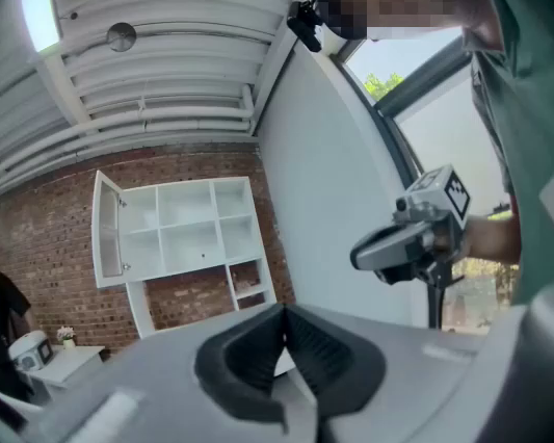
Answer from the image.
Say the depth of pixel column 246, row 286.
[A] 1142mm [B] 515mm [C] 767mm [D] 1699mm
A
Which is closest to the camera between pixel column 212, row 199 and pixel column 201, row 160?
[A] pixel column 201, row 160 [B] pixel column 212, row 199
B
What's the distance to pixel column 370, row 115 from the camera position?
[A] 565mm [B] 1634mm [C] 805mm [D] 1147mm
C
